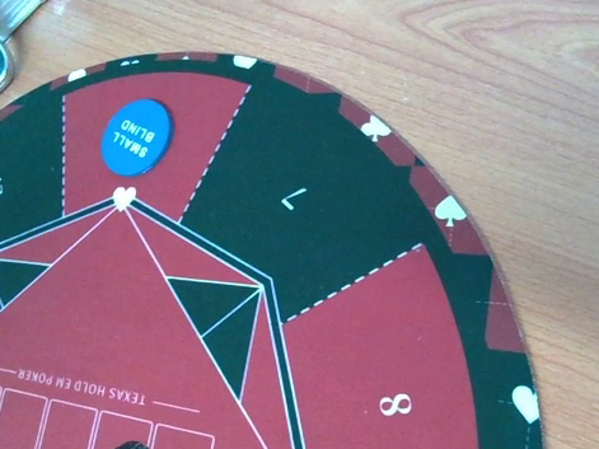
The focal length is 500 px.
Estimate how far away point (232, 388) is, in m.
0.247
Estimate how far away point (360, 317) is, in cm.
23.4
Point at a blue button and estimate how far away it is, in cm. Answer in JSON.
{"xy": [136, 138], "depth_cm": 29.8}
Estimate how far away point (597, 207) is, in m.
0.212
